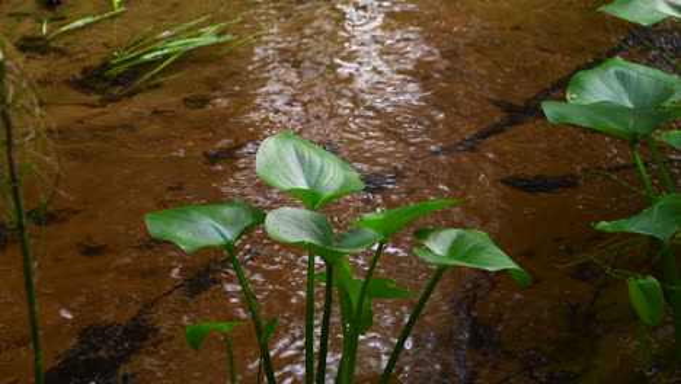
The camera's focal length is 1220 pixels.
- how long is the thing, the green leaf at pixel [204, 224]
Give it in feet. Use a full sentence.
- The estimate for the length of the green leaf at pixel [204, 224] is 0.4 feet.
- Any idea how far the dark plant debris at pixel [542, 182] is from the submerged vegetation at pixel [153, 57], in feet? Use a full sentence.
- The submerged vegetation at pixel [153, 57] lies at a distance from the dark plant debris at pixel [542, 182] of about 2.4 feet.
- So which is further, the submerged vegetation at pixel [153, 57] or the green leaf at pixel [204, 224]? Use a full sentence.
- Between the submerged vegetation at pixel [153, 57] and the green leaf at pixel [204, 224], the greater distance from the camera belongs to the submerged vegetation.
